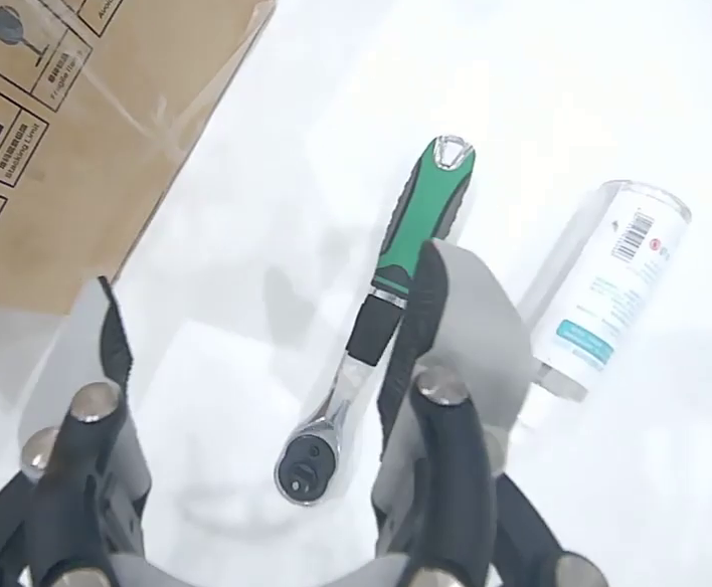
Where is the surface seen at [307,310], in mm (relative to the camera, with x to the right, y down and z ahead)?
(-29, 12, 274)

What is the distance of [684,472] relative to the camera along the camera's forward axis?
24.1 centimetres

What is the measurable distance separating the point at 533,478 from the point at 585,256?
0.350 ft

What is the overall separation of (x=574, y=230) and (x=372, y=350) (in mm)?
115

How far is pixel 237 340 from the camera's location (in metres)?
0.278

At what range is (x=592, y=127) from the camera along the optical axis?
0.259 m

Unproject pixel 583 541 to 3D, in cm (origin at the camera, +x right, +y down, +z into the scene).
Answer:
(10.1, 11.3, 24.4)

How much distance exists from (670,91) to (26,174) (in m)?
0.317

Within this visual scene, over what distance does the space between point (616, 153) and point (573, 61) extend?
55 millimetres

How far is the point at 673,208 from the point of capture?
21.6 cm

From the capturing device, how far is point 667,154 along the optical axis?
0.253 metres

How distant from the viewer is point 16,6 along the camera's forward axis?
156 millimetres

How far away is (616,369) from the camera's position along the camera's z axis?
0.248m

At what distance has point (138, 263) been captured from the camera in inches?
11.47
